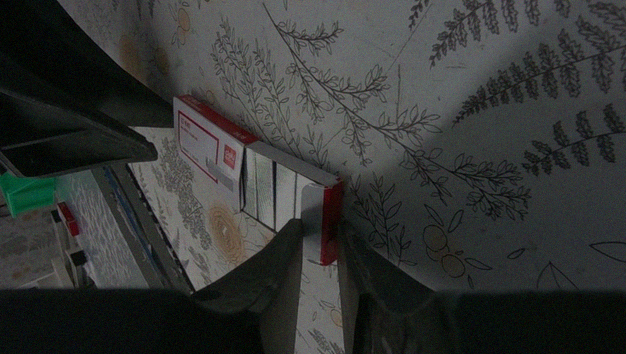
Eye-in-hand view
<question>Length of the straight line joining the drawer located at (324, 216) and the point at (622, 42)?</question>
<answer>10.2 cm</answer>
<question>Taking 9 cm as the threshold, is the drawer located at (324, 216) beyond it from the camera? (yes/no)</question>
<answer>yes</answer>
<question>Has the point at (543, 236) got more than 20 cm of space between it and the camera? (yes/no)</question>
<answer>no</answer>
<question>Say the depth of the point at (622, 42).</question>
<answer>7.3 cm</answer>
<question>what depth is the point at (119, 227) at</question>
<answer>43.4 cm</answer>
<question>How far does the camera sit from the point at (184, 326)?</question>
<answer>3.4 cm</answer>
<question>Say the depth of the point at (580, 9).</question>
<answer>7.6 cm</answer>
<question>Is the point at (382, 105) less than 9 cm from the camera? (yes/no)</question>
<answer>no</answer>
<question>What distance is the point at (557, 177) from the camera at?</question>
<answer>8.8 cm</answer>
